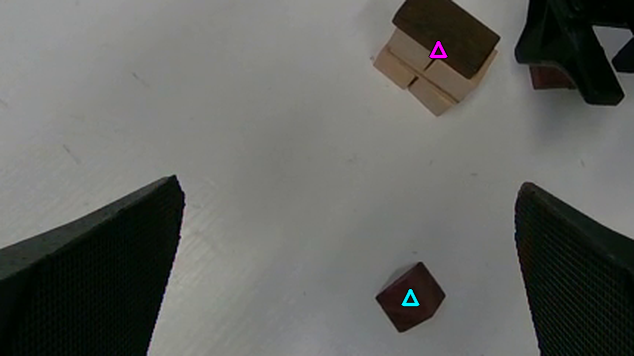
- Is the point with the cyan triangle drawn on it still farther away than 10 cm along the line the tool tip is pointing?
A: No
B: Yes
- A
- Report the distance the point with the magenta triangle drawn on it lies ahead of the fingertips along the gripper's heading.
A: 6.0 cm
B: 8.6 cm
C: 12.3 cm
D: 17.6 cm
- D
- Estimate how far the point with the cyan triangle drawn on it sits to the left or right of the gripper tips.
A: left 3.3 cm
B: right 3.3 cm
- B
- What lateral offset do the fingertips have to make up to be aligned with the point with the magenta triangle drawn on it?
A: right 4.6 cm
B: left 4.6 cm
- A
